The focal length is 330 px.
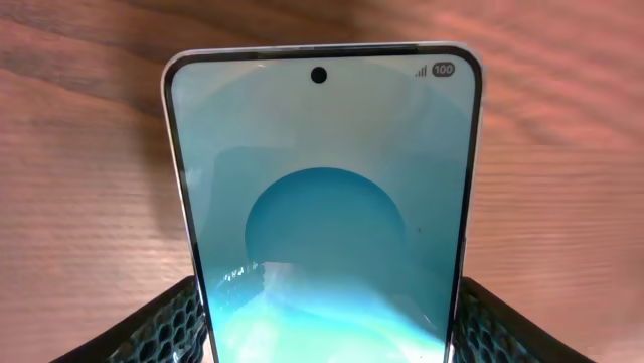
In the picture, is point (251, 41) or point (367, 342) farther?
point (251, 41)

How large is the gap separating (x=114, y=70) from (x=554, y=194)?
22.0 centimetres

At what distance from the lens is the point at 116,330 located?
0.064m

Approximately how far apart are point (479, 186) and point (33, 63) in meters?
0.188

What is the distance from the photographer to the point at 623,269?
21.8 centimetres

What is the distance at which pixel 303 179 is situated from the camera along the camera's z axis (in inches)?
3.02

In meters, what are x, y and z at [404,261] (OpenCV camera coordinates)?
(0.020, 0.020, 0.083)

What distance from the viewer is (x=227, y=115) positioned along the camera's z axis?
0.073 meters

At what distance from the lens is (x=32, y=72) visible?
0.105 meters

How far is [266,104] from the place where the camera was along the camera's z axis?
7.2 centimetres

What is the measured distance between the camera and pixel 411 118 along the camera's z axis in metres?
0.072

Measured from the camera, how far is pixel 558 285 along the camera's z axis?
204 mm

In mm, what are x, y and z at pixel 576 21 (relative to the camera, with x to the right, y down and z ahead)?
(123, -79, 159)

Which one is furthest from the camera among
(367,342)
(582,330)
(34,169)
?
(582,330)

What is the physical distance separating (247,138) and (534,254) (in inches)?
7.50

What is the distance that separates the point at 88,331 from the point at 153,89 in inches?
3.94

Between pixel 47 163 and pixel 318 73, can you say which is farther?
pixel 47 163

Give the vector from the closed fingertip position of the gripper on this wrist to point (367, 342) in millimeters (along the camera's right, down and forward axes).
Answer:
(13, 11, -4)

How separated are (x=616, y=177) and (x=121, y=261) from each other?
265 mm

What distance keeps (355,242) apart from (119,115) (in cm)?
9.5

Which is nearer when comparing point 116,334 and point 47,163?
point 116,334

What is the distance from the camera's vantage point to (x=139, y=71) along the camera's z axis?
4.45 inches

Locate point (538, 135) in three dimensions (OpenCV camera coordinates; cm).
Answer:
(11.2, -2.4, 16.9)

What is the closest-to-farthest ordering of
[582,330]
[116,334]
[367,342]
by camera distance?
[116,334] < [367,342] < [582,330]

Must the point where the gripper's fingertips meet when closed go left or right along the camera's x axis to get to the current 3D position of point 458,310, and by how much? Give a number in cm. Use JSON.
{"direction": "right", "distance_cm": 3.7}

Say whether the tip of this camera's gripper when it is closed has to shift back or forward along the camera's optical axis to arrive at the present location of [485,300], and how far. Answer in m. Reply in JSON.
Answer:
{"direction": "back", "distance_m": 0.018}

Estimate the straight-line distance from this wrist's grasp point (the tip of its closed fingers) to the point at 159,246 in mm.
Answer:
74
